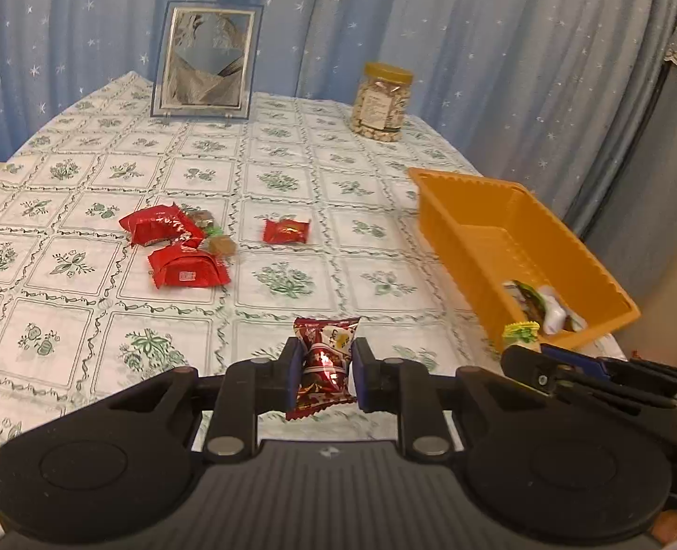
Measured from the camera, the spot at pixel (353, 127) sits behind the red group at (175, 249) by 36.3cm.
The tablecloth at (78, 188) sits 33.5cm from the camera.
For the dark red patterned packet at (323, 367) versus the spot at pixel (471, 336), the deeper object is the spot at pixel (471, 336).
